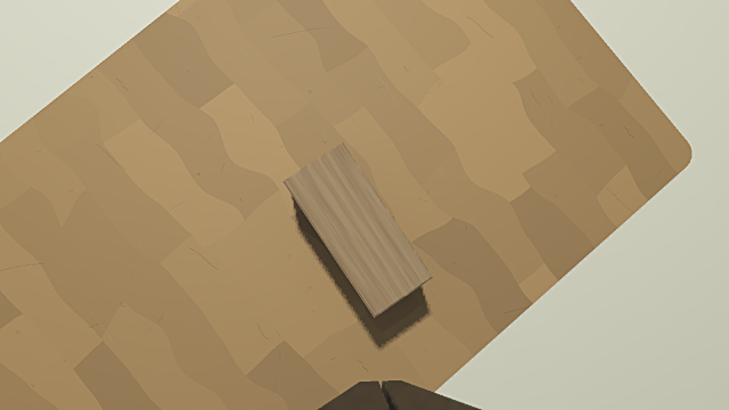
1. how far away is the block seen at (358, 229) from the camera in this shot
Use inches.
around 10.9 in
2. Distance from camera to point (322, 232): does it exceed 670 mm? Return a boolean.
false
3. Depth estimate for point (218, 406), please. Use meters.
around 0.326 m
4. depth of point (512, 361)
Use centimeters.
around 34.0 cm
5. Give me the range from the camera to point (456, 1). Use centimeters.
around 34.3 cm
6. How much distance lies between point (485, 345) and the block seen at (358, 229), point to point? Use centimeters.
around 12.4 cm
